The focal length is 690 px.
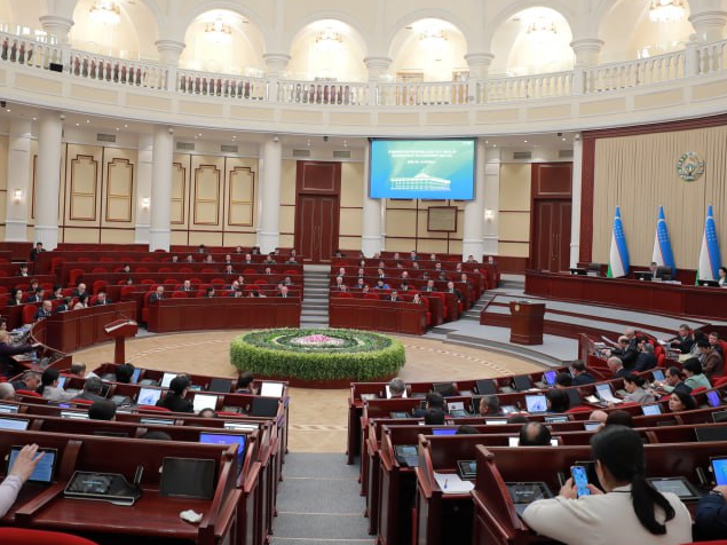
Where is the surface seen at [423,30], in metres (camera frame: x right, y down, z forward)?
(1.78, -7.34, 20.50)

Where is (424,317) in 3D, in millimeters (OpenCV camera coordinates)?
(1145, 828, 13453)

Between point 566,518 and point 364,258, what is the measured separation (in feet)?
51.4

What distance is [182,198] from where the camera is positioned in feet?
65.3

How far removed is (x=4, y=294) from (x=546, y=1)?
1375cm

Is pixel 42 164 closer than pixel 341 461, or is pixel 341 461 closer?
pixel 341 461

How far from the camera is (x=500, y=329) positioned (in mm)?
13599

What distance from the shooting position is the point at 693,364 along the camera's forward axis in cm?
708

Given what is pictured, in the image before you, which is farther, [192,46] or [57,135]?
[192,46]

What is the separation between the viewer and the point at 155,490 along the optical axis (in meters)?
3.06

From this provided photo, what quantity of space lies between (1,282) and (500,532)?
10.9 metres

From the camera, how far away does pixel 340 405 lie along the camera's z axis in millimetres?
8915

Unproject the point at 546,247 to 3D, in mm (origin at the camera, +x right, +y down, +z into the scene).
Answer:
(5133, -747, 19732)

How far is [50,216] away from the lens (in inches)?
618

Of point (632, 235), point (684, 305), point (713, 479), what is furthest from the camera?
point (632, 235)

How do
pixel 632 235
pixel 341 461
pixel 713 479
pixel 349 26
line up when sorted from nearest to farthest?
pixel 713 479, pixel 341 461, pixel 632 235, pixel 349 26

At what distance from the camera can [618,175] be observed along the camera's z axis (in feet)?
50.1

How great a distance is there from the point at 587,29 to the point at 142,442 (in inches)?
622

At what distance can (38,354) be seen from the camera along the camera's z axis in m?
7.50

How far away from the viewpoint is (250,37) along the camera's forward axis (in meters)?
20.7

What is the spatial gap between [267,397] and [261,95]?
1357cm

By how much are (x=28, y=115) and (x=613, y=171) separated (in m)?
13.6

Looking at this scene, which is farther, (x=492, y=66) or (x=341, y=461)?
(x=492, y=66)
